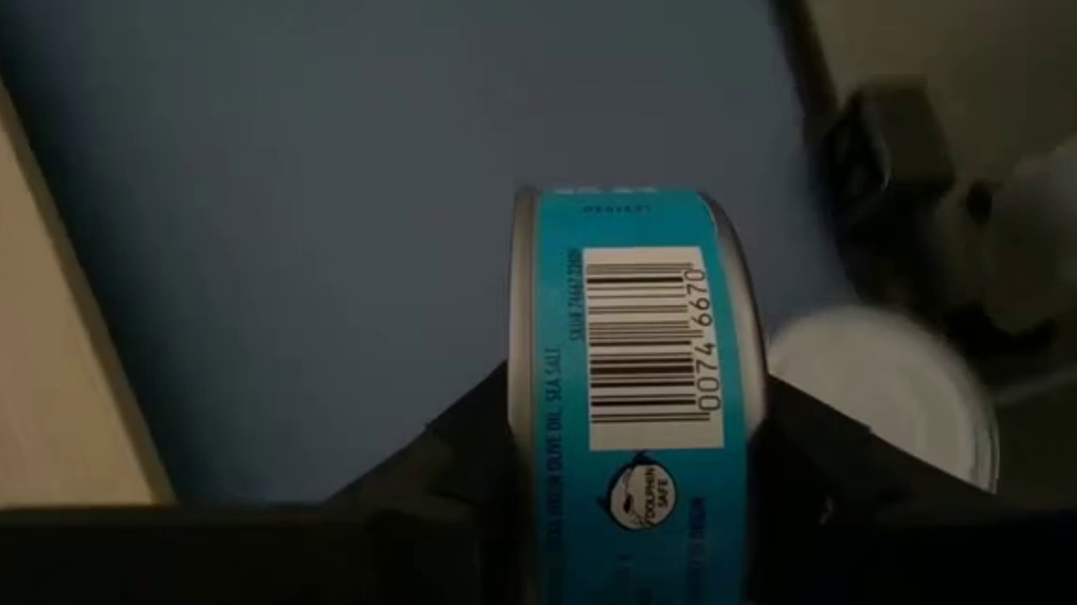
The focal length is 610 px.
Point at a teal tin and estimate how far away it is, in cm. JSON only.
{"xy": [638, 366], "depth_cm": 8.0}
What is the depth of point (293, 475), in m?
0.244
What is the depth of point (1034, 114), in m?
0.303
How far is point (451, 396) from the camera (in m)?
0.255
